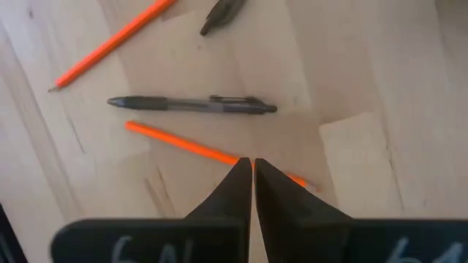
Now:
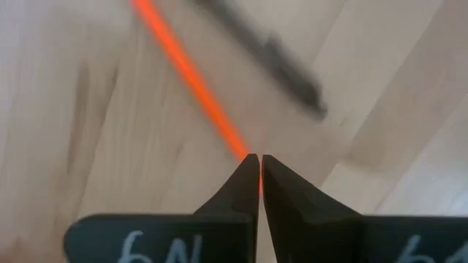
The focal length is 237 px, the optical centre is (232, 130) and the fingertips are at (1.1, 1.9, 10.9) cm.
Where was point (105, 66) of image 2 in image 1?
[151, 171]
